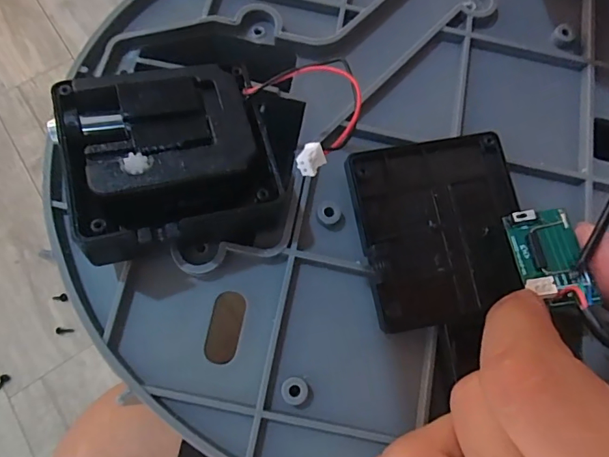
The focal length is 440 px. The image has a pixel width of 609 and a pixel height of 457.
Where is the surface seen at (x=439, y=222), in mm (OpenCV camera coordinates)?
(45, -2, 149)

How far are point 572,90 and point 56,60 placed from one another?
111.6 centimetres

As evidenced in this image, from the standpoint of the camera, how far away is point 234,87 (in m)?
0.139

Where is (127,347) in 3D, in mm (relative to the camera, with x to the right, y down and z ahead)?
(-56, 38, 137)

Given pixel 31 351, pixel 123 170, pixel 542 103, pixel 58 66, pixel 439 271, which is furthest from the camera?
pixel 58 66

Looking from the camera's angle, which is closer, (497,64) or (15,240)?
(497,64)

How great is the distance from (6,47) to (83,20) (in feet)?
0.594

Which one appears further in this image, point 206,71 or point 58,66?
point 58,66

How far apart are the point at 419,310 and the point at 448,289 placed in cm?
1.2

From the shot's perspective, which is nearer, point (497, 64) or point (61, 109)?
point (61, 109)

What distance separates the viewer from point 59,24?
102.5cm

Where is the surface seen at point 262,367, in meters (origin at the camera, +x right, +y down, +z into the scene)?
(-0.013, 0.043, 0.138)

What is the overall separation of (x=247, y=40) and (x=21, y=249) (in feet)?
2.792

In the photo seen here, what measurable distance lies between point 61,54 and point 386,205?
1.112 m

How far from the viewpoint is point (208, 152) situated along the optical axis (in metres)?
0.130

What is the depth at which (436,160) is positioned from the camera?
0.153 meters

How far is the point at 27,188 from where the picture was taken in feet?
2.891

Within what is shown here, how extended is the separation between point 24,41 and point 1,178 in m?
0.349

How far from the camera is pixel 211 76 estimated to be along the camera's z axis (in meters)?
0.139

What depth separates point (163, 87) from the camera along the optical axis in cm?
13.5

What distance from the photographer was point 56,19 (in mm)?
1028

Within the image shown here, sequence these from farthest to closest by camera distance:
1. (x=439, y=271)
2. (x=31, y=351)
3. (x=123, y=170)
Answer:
(x=31, y=351) → (x=439, y=271) → (x=123, y=170)

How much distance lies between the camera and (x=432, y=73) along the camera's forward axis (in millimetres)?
174
